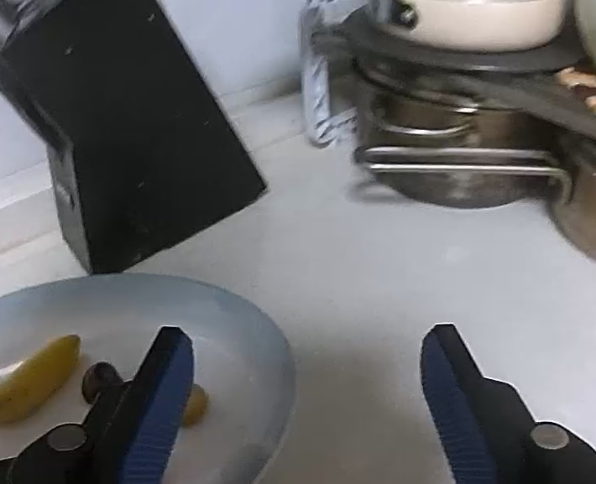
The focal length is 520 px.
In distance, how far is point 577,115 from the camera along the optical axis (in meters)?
0.286

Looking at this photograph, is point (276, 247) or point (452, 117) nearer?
point (452, 117)

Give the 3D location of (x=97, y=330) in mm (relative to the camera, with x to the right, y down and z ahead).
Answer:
(-140, 63, 341)

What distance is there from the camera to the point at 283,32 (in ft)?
1.618

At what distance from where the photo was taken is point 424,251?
0.391 metres

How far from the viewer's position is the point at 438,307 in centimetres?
34.4

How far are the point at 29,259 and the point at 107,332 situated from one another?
14.0 cm

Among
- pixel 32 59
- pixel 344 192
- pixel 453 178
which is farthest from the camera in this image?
pixel 344 192

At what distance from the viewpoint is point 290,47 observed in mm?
506

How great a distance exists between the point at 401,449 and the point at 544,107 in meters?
0.231

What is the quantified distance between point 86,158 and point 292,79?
0.890 feet

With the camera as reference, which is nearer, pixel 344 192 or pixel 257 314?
pixel 257 314

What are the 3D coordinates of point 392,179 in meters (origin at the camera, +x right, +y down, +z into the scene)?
(0.083, -0.055, 0.448)

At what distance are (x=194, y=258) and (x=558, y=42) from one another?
34.1 centimetres

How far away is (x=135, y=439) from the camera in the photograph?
0.081m

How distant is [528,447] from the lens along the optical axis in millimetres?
67

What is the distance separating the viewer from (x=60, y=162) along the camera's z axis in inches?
13.75

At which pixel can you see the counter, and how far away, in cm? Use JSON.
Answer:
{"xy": [383, 295], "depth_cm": 35.8}
